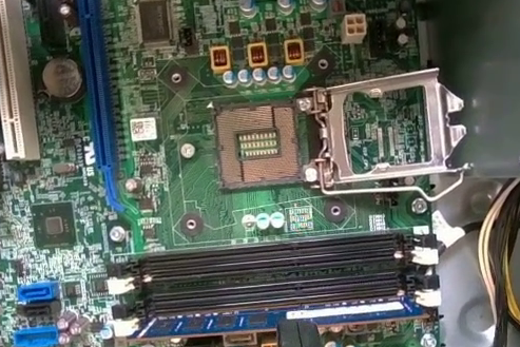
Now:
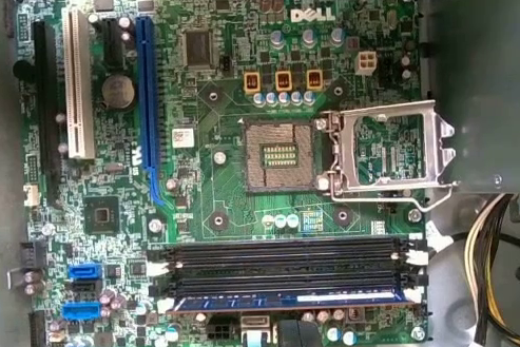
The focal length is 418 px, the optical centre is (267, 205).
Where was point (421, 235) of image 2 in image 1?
[427, 228]
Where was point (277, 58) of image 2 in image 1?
[250, 29]
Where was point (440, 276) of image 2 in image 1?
[451, 274]
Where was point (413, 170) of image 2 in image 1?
[416, 153]
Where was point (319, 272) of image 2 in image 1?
[311, 278]
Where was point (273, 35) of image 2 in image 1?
[242, 0]
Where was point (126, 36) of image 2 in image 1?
[65, 10]
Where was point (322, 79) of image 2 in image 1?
[303, 51]
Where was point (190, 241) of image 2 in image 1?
[159, 249]
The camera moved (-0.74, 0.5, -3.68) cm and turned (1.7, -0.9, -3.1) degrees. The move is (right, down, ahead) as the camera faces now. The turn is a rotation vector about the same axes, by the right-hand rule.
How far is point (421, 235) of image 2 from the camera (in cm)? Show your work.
In image 1: (427, 228)
Lens distortion: small
Corrected for the turn = (427, 228) rotated by (-1.7, 0.9, 3.1) degrees = (433, 250)
Disparity in y = 250 − 235 = 15 px
Pixels from centre = 250 − 205 = 45 px
Depth = (focal length × move down − pixels from centre × move ahead) / disparity = (418 × 0.5 − 45 × (-3.68)) / 15 = (209 − (-165.6)) / 15 = 374.6 / 15 = 25.0 cm
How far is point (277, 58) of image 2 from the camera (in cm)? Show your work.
In image 1: (250, 29)
Lens distortion: small
Corrected for the turn = (250, 29) rotated by (-1.7, 0.9, 3.1) degrees = (266, 43)
Disparity in y = 43 − 58 = -15 px
Pixels from centre = 43 − 205 = -162 px
Depth = (focal length × move down − pixels from centre × move ahead) / disparity = (418 × 0.5 − (-162) × (-3.68)) / (-15) = (209 − 596.16) / (-15) = -387.16 / (-15) = 25.8 cm
